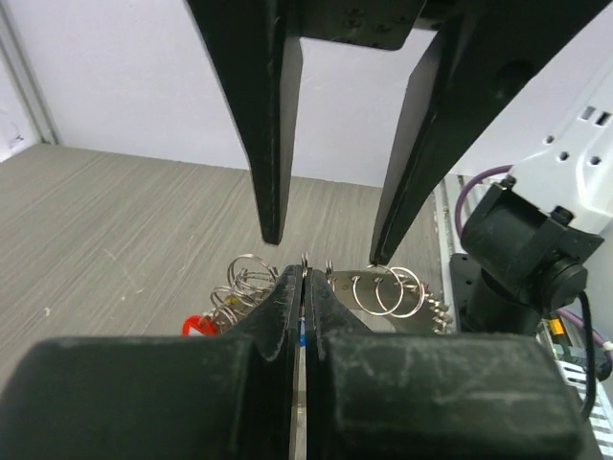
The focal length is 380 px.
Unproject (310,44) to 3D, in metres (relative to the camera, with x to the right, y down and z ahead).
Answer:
(0.006, -0.268, 0.535)

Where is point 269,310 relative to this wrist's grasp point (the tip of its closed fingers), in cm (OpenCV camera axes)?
(-0.7, 0.3, -5.3)

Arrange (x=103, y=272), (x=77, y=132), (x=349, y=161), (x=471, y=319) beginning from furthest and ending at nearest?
(x=77, y=132) > (x=349, y=161) > (x=103, y=272) > (x=471, y=319)

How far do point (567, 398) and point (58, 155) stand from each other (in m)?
0.778

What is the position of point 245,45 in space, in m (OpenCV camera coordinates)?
(-0.014, -0.042, 0.084)

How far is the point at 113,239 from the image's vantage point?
1.547ft

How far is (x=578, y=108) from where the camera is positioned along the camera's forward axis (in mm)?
248

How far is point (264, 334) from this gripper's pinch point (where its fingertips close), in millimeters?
70

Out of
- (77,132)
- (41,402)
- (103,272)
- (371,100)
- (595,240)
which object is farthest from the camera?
(77,132)

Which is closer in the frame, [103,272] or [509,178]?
[509,178]

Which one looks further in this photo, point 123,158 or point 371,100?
point 123,158

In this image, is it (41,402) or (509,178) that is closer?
(41,402)

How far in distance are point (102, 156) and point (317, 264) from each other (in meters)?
0.454

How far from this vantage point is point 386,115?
0.573m

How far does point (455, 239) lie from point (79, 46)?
2.161ft

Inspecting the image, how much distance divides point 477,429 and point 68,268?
0.492 metres

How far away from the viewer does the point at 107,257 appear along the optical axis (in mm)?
444

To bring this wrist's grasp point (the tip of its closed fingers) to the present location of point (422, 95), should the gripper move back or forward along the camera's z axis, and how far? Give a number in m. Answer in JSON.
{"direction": "back", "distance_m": 0.051}

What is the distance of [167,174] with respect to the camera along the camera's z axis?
1.974 feet

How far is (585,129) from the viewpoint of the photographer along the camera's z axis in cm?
24.2

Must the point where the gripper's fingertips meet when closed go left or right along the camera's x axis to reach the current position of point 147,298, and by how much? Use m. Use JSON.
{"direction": "left", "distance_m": 0.165}

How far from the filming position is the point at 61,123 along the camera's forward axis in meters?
0.709

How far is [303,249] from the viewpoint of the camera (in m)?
0.462

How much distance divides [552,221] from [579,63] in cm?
37.6

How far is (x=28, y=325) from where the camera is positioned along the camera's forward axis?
364 millimetres

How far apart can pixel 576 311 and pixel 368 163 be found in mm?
356

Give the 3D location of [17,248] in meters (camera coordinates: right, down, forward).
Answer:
(-0.352, 0.021, 0.452)
